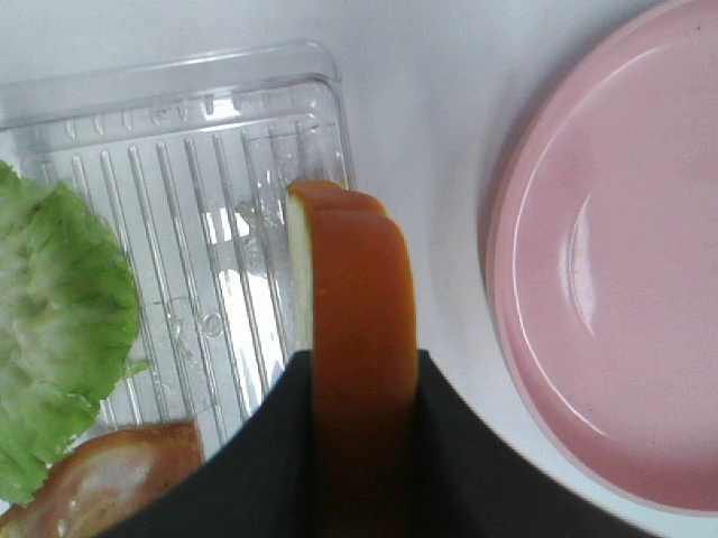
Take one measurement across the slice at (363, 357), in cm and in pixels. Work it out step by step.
Real span ≈ 1.7 cm
Edge pixels: (313, 362), (415, 353)
Apparent span = √((415 - 313)² + (362 - 353)²) = 102 px
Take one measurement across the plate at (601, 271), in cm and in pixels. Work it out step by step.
Real span ≈ 17.2 cm
Edge pixels: (602, 44), (602, 482)
Apparent span = 482 - 44 = 438 px
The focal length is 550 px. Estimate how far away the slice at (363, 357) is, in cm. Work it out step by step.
Distance from the camera = focal length · real span / apparent span = 550 · 1.7 / 102 = 9.2 cm
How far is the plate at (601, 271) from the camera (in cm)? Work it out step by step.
Distance from the camera = focal length · real span / apparent span = 550 · 17.2 / 438 = 21.6 cm
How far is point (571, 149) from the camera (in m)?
0.228
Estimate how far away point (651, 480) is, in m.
0.239
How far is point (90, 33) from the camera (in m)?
0.214
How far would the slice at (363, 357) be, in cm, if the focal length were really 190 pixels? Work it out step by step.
Distance from the camera = focal length · real span / apparent span = 190 · 1.7 / 102 = 3.2 cm
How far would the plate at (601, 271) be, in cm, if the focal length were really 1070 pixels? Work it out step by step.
Distance from the camera = focal length · real span / apparent span = 1070 · 17.2 / 438 = 42.0 cm
